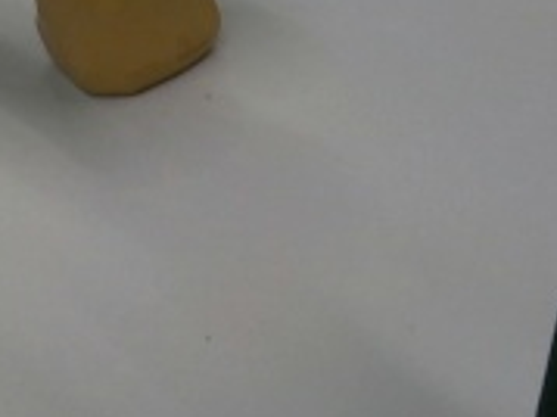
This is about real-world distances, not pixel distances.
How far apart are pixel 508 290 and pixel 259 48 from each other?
0.163 metres

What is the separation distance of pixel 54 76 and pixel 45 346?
0.505ft

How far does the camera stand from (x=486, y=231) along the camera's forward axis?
0.253m

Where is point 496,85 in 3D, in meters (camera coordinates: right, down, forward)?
(0.088, -0.050, 0.311)

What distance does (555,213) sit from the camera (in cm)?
26.0

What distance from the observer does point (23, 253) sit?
9.54 inches

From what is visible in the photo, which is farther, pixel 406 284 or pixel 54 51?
pixel 54 51

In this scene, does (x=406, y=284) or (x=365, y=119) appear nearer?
(x=406, y=284)

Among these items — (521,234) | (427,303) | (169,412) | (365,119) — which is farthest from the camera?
(365,119)

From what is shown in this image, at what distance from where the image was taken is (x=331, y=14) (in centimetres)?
35.1

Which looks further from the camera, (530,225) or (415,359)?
(530,225)

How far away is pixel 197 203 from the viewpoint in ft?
0.858

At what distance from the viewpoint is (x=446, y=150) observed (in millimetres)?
282

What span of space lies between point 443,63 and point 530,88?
1.44 inches

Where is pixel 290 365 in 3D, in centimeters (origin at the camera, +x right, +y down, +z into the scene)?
(0.3, 4.9, 21.3)

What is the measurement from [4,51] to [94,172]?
0.110m

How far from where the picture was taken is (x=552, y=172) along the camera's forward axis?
0.900 ft

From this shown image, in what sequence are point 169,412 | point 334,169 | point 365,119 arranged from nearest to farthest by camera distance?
point 169,412 → point 334,169 → point 365,119

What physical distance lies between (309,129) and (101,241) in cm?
10.0

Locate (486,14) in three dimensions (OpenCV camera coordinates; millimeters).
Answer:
(93, -89, 348)

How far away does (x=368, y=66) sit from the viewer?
321 millimetres

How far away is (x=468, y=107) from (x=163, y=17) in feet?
0.431

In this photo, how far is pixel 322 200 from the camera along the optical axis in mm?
263
